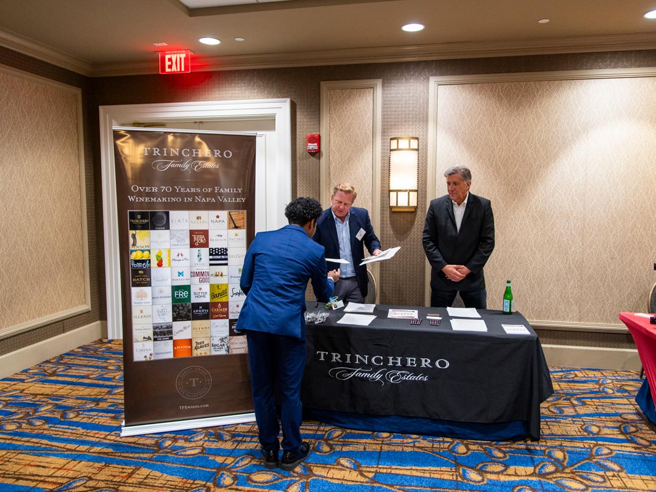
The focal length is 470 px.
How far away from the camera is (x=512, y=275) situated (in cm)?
424

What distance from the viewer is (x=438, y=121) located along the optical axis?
14.0 feet

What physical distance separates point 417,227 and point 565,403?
187cm

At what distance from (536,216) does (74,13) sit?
13.2ft

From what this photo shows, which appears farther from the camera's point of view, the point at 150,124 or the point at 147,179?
the point at 150,124

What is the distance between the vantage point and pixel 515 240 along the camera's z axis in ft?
13.8

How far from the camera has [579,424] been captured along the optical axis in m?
3.06

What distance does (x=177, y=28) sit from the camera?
3.77 metres

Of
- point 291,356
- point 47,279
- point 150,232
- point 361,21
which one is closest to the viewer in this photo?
point 291,356

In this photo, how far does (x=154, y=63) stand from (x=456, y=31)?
2919 mm

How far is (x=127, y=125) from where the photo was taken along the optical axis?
5.00 meters

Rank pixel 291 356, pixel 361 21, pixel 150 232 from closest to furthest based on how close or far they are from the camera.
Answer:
pixel 291 356
pixel 150 232
pixel 361 21

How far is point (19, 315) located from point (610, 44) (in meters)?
5.59

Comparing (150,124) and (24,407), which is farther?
(150,124)

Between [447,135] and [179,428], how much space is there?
3206 millimetres

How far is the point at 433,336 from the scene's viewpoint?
9.05 ft

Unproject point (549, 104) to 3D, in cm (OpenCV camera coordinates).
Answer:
(192, -123, 407)

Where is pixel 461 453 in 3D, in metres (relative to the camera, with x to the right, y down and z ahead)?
(0.77, 1.20, 2.71)

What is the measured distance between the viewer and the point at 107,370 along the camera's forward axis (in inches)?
163

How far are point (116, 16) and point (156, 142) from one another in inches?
52.1

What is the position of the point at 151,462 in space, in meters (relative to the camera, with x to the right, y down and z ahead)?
(-0.99, 1.22, 2.66)

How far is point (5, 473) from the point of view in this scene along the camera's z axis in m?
2.57

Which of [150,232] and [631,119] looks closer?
[150,232]
